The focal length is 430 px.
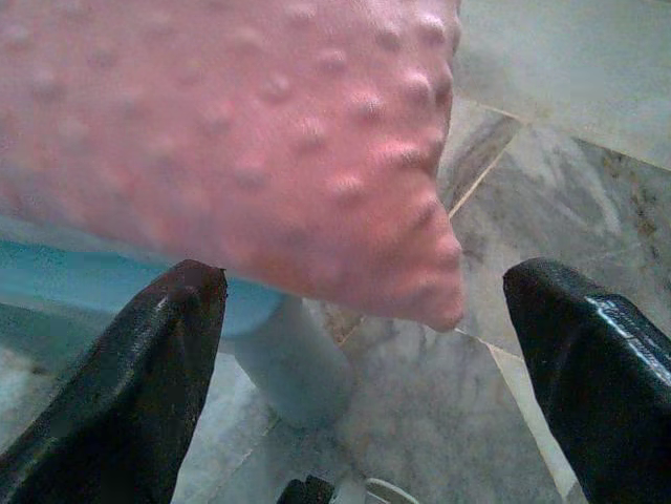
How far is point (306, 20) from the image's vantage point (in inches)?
5.37

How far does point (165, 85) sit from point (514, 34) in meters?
0.724

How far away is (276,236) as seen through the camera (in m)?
0.127

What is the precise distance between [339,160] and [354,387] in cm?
38.5

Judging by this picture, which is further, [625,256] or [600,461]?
[625,256]

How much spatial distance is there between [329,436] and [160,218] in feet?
1.250

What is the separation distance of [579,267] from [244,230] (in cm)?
52.2

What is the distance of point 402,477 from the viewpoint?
0.433 meters

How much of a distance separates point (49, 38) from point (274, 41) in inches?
2.85

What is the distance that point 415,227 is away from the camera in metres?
0.131

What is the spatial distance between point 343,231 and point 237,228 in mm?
32

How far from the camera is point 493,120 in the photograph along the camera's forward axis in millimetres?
627

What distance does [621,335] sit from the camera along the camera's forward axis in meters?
0.064

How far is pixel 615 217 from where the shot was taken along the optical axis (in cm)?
55.7

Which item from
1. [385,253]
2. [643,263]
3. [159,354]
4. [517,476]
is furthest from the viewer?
[643,263]

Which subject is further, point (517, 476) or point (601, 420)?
point (517, 476)

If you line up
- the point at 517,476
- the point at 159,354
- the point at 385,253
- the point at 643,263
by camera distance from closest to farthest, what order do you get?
the point at 159,354
the point at 385,253
the point at 517,476
the point at 643,263

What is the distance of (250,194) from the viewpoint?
12.5cm

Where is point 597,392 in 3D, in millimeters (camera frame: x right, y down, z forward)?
(41, 23, 67)

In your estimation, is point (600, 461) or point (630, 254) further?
point (630, 254)

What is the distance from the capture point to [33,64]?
0.441 feet

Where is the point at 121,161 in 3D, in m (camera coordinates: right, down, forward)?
(-0.066, -0.027, 0.130)

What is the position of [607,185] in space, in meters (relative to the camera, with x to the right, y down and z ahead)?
(0.367, -0.087, 0.577)
